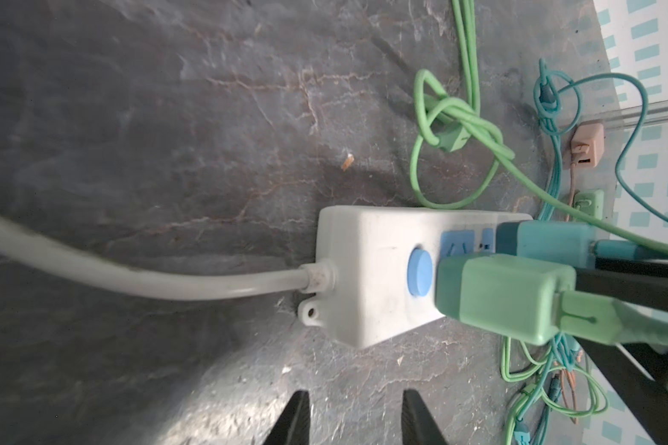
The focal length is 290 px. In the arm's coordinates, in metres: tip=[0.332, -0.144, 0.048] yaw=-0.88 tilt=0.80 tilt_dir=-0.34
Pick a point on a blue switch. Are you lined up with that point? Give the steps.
Blue switch: at (420, 264)
Spot straight below the gripper: (291, 365)
Gap right in the picture ~ 0.044 m
Gap up in the picture ~ 0.040 m
Picture right, in the arm's axes = (cos(yaw), sin(yaw)) = (cos(-0.88), sin(-0.88)) = (0.637, -0.771)
Picture up, in the arm's axes = (-sin(yaw), cos(yaw)) = (0.771, 0.637)
Move = gap right * picture right + gap up * picture up = 0.044 * (0.637, -0.771) + 0.040 * (0.771, 0.637) = (0.059, -0.008) m
New position = tip + move = (0.332, -0.144) + (0.059, -0.008) = (0.391, -0.152) m
Length of the move = sqrt(0.059**2 + (-0.008)**2) = 0.060 m
Lined up (within 0.02 m)? 0.060 >= 0.02, so no
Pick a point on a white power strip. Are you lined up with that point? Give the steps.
White power strip: at (369, 239)
Spot straight below the gripper: (291, 365)
Gap right in the picture ~ 0.016 m
Gap up in the picture ~ 0.052 m
Picture right, in the arm's axes = (cos(yaw), sin(yaw)) = (cos(-0.88), sin(-0.88)) = (0.637, -0.771)
Picture up, in the arm's axes = (-sin(yaw), cos(yaw)) = (0.771, 0.637)
Move = gap right * picture right + gap up * picture up = 0.016 * (0.637, -0.771) + 0.052 * (0.771, 0.637) = (0.050, 0.021) m
New position = tip + move = (0.332, -0.144) + (0.050, 0.021) = (0.382, -0.123) m
Length of the move = sqrt(0.050**2 + 0.021**2) = 0.054 m
Lined up (within 0.02 m)? 0.054 >= 0.02, so no
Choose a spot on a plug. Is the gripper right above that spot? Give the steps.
Plug: at (588, 138)
Spot straight below the gripper: (291, 365)
Gap right in the picture ~ 0.391 m
Gap up in the picture ~ 0.146 m
Picture right, in the arm's axes = (cos(yaw), sin(yaw)) = (cos(-0.88), sin(-0.88)) = (0.637, -0.771)
Picture up, in the arm's axes = (-sin(yaw), cos(yaw)) = (0.771, 0.637)
Move = gap right * picture right + gap up * picture up = 0.391 * (0.637, -0.771) + 0.146 * (0.771, 0.637) = (0.362, -0.208) m
New position = tip + move = (0.332, -0.144) + (0.362, -0.208) = (0.694, -0.352) m
Length of the move = sqrt(0.362**2 + (-0.208)**2) = 0.418 m
Lined up (within 0.02 m)? 0.418 >= 0.02, so no
